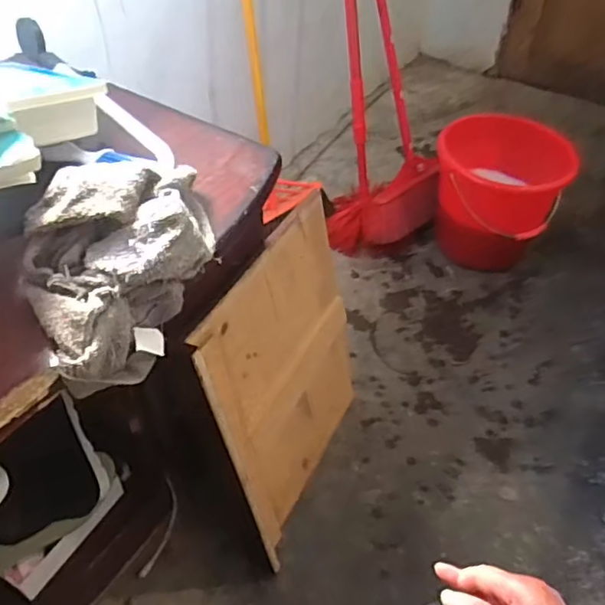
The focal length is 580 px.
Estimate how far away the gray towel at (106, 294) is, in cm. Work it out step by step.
Edge pixels: (88, 163), (87, 396)
Physical span ~ 19.7 cm
Span in pixels = sqrt((88 - 87)**2 + (396 - 163)**2) = 233 px
Distance = focal length * physical span / span in pixels = 580 * 19.7 / 233 = 49.0 cm
